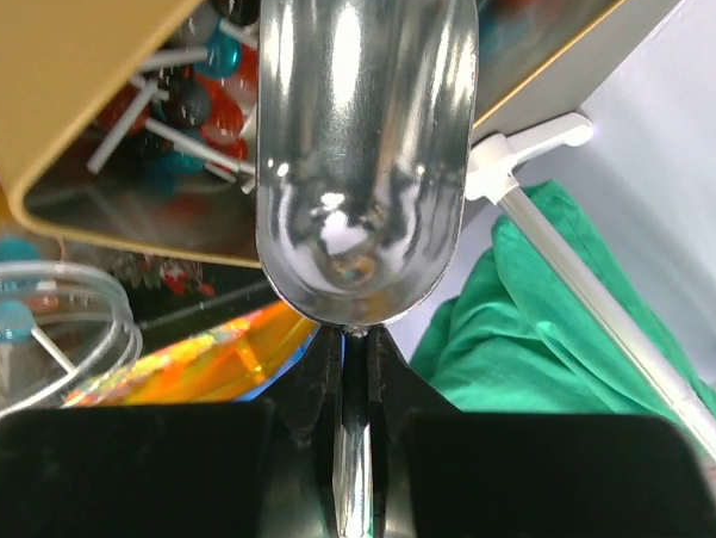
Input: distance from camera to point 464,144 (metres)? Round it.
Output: I'd estimate 0.13 m.
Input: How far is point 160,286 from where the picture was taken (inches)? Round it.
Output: Approximately 8 in.
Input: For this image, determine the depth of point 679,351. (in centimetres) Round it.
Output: Looks like 41 cm.
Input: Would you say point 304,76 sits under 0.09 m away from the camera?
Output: nope
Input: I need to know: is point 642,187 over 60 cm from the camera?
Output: nope
